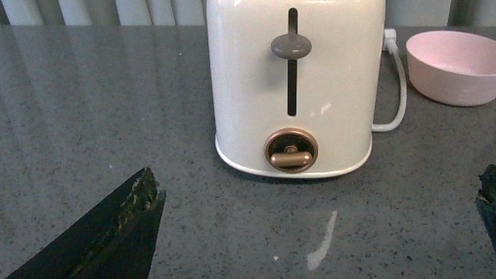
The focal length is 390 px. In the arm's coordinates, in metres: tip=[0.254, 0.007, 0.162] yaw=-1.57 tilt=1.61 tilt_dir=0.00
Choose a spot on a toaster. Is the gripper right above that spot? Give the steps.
Toaster: pixel (296, 73)
Going straight down, the gripper lands: below the picture
Gap right in the picture: about 0.006 m
Gap up in the picture: about 0.151 m
Picture right, in the arm's axes = (cos(yaw), sin(yaw)) = (cos(-1.57), sin(-1.57)) = (0.001, -1.000)
Picture up, in the arm's axes = (-sin(yaw), cos(yaw)) = (1.000, 0.001)
Move = gap right * picture right + gap up * picture up = 0.006 * (0.001, -1.000) + 0.151 * (1.000, 0.001) = (0.151, -0.006) m
Goal = tip + move = (0.254, 0.007) + (0.151, -0.006) = (0.405, 0.001) m
Length of the move = sqrt(0.151^2 + (-0.006)^2) = 0.151 m
Lined up (within 0.02 m)? 0.151 >= 0.02, so no
